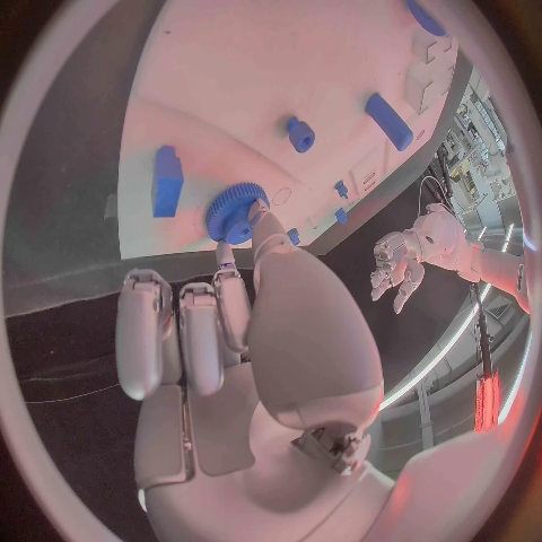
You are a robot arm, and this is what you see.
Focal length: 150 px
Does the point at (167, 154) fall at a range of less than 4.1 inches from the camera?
Yep.
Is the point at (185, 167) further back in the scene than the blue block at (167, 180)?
Yep.
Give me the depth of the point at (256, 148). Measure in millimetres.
82 millimetres.
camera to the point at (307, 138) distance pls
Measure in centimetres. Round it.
7 centimetres.
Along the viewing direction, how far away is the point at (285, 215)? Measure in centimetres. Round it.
20 centimetres.
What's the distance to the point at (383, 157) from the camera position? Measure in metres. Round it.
0.17 metres.
